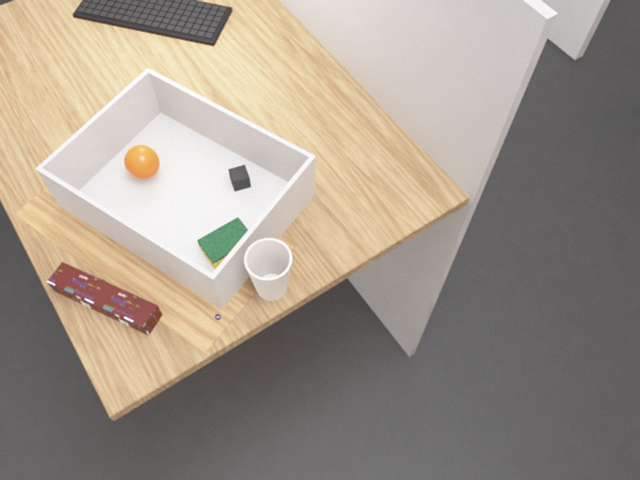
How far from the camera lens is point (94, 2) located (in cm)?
146.6

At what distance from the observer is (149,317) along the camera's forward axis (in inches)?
40.41

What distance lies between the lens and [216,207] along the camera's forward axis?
3.890 feet

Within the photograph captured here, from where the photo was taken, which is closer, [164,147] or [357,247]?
[357,247]

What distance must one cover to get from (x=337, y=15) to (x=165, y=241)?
604 mm

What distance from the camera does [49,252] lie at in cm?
113.6

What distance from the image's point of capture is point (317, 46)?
4.670ft

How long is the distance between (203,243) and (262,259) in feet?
0.41

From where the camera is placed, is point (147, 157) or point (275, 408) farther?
point (275, 408)

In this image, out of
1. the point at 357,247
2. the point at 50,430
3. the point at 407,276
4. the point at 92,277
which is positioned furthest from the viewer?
the point at 50,430

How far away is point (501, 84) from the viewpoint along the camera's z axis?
0.97 m

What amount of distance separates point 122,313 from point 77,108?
21.09 inches

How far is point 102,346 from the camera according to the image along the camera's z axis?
1044 millimetres

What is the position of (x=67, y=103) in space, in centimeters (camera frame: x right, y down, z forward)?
(-55.0, -29.7, 132.4)

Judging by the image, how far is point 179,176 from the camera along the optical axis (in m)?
1.22

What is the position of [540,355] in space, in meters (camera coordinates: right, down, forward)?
(0.726, 0.380, 2.000)

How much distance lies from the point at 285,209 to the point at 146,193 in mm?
298
